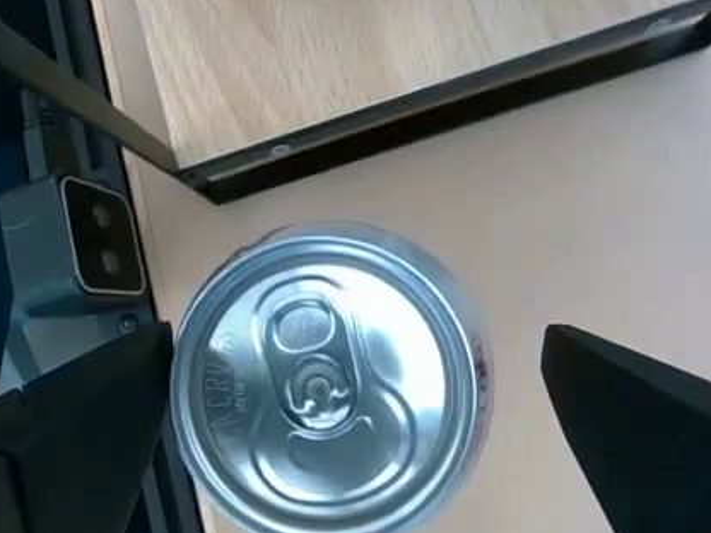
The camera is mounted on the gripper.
Determine how far the end effector tips are from the silver can seen at (329, 390).
Close to 1.5 centimeters.
